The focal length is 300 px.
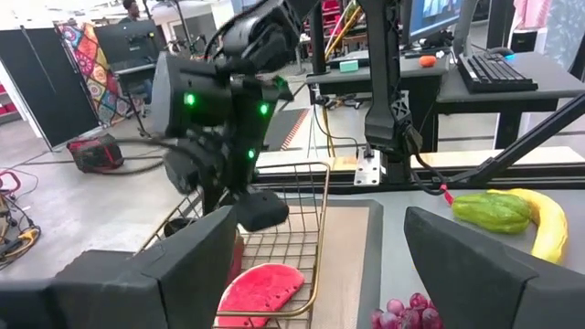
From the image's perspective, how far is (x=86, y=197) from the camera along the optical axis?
2957mm

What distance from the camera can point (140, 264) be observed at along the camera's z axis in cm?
6.4

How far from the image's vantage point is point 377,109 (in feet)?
1.66

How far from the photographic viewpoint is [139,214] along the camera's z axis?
8.293ft

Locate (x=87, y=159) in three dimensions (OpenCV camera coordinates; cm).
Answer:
(-247.4, -9.1, 348.7)

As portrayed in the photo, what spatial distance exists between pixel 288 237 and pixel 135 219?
2387 mm

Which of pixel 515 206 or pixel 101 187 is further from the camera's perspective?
pixel 101 187

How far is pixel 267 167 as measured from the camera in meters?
0.68

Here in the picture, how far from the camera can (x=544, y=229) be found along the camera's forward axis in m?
0.39

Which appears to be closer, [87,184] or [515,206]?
[515,206]

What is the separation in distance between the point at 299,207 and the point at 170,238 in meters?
0.50

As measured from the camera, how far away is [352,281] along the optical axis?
408mm

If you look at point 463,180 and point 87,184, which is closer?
point 463,180

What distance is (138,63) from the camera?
12.079 feet

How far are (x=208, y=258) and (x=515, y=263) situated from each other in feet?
0.24

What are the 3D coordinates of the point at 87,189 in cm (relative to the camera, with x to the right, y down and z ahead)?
(-221.1, 24.0, 311.7)

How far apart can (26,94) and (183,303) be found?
502.5cm
